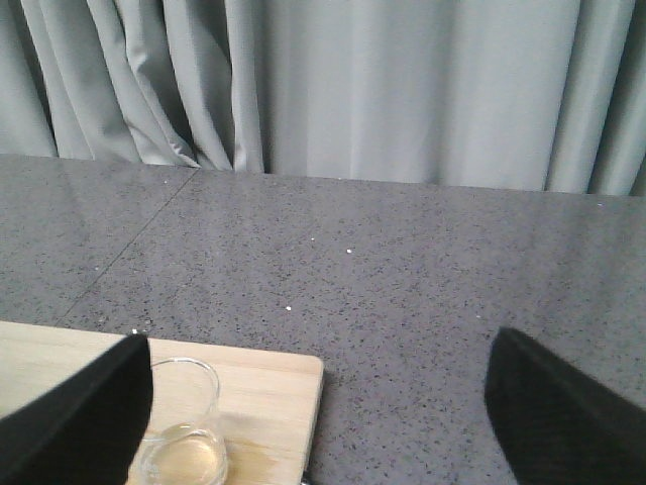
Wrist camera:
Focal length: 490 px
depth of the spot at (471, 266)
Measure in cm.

46.2 centimetres

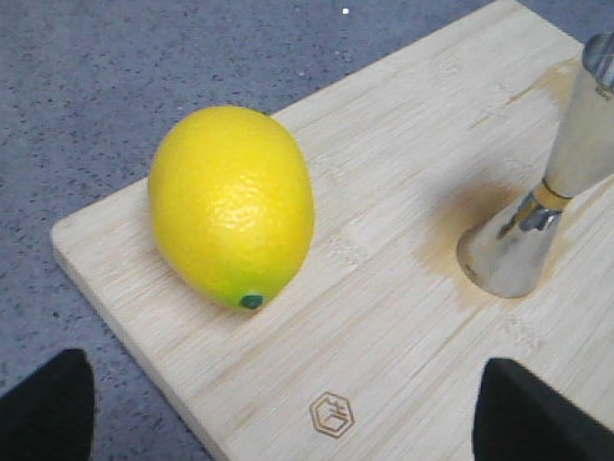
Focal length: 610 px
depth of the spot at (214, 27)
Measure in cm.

39.8 centimetres

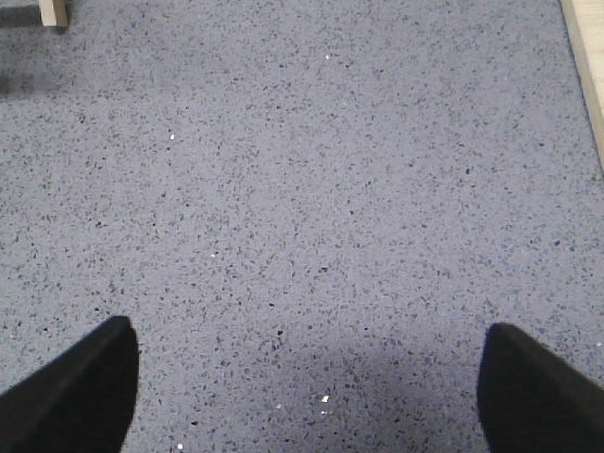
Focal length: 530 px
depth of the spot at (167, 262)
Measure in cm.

30.8 centimetres

